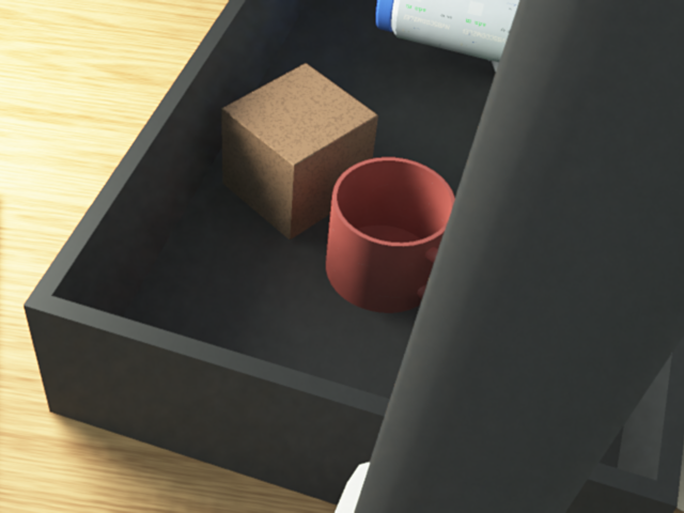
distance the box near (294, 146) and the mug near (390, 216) 4.2in
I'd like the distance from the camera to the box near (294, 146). 31.2in
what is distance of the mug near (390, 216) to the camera 33.3in
